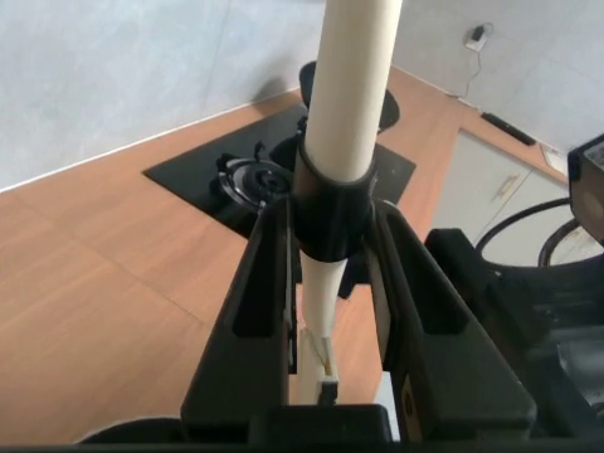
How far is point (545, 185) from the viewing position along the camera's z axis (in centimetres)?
193.9

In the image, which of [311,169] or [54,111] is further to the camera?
[54,111]

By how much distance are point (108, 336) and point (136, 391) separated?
0.067m

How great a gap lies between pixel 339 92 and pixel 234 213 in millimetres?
547

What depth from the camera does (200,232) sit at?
571 mm

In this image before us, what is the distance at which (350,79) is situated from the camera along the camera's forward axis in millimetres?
87

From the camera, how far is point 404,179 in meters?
1.081

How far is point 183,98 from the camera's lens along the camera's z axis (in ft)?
2.320

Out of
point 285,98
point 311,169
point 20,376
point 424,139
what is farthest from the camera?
point 424,139

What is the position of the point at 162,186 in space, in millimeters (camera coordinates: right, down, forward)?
(-207, -60, 607)

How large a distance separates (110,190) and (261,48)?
0.453 metres

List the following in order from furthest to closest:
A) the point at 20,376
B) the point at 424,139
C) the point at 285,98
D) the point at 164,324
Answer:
the point at 424,139, the point at 285,98, the point at 164,324, the point at 20,376

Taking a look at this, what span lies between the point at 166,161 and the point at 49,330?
0.333m

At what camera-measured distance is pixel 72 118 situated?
527 mm

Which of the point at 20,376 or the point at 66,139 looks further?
the point at 66,139

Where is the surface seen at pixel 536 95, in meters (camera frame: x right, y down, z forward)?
(1.023, -0.573, 1.753)

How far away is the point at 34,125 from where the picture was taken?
1.587 ft

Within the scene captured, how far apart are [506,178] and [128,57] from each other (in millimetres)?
1905

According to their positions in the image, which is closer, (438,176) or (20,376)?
(20,376)

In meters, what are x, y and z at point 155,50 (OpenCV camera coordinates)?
(-0.211, -0.254, 0.583)

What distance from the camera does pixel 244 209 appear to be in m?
0.640

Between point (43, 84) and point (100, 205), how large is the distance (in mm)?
156

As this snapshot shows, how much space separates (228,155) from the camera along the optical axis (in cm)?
72.0
